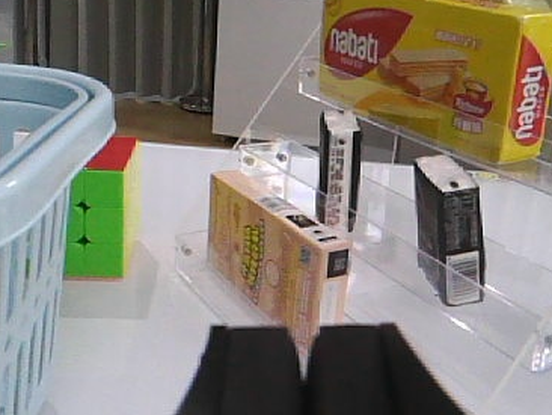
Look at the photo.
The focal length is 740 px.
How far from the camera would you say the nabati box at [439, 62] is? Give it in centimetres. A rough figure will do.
47 cm
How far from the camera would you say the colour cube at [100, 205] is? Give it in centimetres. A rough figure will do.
56 cm
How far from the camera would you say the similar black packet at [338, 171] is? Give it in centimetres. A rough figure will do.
50 cm
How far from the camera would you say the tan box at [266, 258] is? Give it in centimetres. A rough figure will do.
51 cm
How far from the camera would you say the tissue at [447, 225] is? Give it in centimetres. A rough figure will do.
40 cm
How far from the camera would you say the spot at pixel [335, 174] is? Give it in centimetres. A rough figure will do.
50 cm
